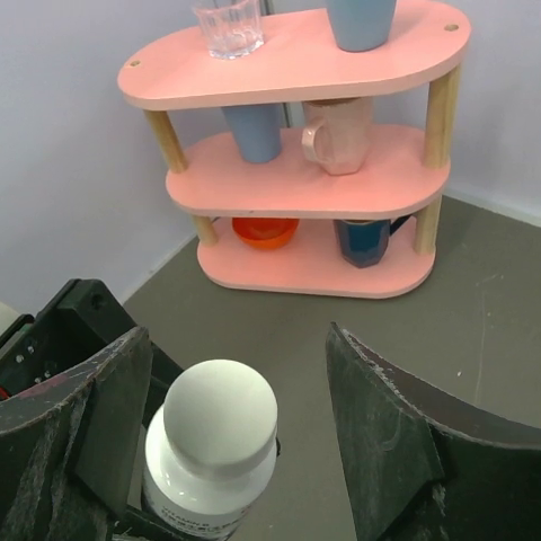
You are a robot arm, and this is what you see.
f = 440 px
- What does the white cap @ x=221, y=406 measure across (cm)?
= 3.7
